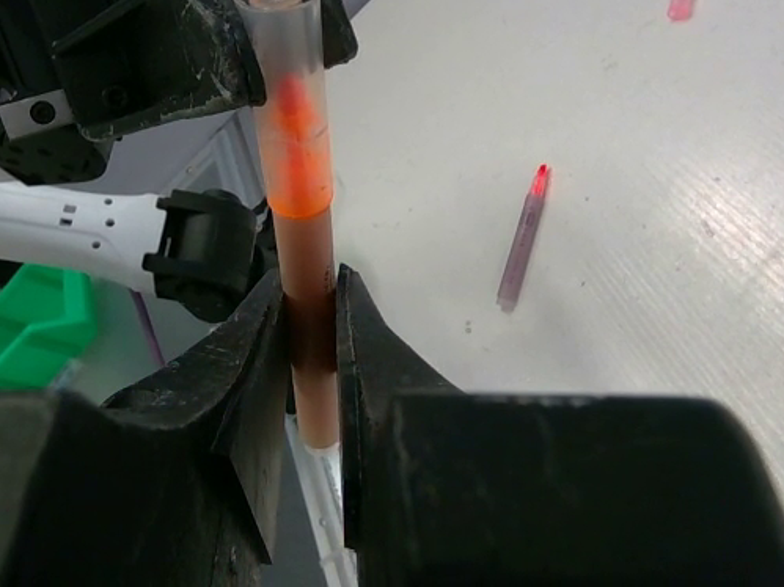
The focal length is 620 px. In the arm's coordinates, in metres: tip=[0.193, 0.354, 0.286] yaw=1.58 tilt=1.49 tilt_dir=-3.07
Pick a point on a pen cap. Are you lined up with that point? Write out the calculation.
Pen cap: at (280, 10)
Spot straight below the gripper: (665, 465)
Gap right in the image: about 0.047 m (as if seen from straight overhead; perspective puts the point's pixel left of the landing spot)
Gap up in the image: about 0.006 m
Image right, in the arm's axes = (cos(yaw), sin(yaw)) = (cos(1.58), sin(1.58)) = (-0.009, 1.000)
Image up, in the arm's axes = (-sin(yaw), cos(yaw)) = (-1.000, -0.009)
Move = gap right * image right + gap up * image up = 0.047 * (-0.009, 1.000) + 0.006 * (-1.000, -0.009) = (-0.006, 0.047) m
Goal = tip + move = (0.193, 0.354) + (-0.006, 0.047) = (0.187, 0.401) m
Length of the move = sqrt((-0.006)^2 + 0.047^2) = 0.047 m
Lined up (within 0.02 m)? 0.047 >= 0.02, so no
